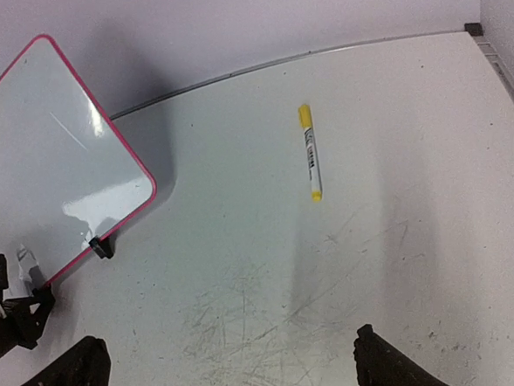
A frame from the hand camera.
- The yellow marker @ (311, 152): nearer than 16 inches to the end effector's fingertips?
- yes
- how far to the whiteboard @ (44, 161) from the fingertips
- 14.8 inches
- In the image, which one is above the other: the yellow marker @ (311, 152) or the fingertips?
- the yellow marker @ (311, 152)
